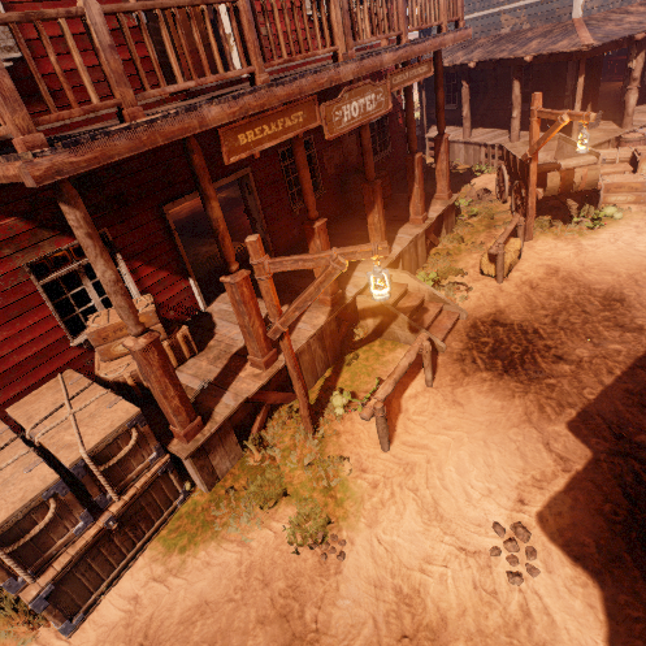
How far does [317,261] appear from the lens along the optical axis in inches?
195

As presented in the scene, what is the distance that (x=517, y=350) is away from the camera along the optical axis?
24.4 ft

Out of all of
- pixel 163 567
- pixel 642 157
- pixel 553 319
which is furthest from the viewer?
pixel 642 157

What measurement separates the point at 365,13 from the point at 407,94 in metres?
2.62

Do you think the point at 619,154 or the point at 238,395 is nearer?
the point at 238,395

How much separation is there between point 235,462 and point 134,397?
1.94 m

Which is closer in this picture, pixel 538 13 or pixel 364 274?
pixel 364 274

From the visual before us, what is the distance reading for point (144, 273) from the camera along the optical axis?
768cm

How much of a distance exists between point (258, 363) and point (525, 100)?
15898mm

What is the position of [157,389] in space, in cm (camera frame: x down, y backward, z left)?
(84, -520, 210)

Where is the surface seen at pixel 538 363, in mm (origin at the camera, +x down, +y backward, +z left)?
(670, -7103, -3595)

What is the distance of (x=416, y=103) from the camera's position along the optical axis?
111ft

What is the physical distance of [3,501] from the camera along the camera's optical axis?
4.34 meters

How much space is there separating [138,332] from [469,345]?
5731 millimetres

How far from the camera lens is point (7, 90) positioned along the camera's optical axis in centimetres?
312

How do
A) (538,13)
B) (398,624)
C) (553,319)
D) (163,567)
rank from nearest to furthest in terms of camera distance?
(398,624), (163,567), (553,319), (538,13)

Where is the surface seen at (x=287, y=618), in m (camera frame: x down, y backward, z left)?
(3.23, -4.61, 0.39)

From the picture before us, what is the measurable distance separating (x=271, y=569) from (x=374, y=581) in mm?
1256

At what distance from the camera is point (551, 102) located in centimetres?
1486

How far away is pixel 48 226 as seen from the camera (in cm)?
626

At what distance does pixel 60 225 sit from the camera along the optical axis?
6381 mm

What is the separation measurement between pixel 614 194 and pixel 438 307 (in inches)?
273

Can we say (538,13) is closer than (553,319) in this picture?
No
